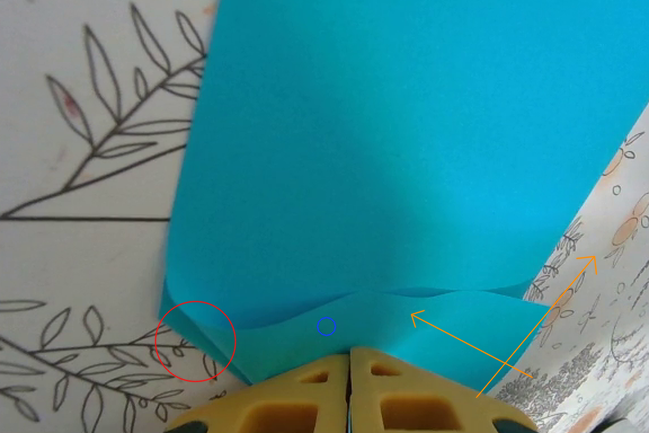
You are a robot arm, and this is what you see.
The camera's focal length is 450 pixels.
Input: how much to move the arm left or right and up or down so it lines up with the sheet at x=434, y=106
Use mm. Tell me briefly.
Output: Roughly 13 mm to the right and 56 mm up.
